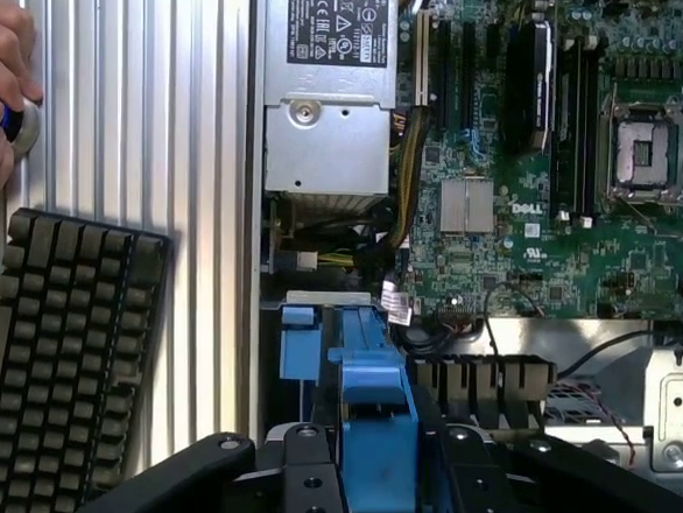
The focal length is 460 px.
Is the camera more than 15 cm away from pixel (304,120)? Yes.
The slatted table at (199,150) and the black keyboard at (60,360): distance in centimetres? Roughly 20.7 cm.
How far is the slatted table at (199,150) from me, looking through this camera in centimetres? Roughly 40.0 cm.
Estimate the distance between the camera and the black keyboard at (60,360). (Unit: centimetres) Roughly 36.4 cm.
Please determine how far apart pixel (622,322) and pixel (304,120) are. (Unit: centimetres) Roughly 34.5 cm.
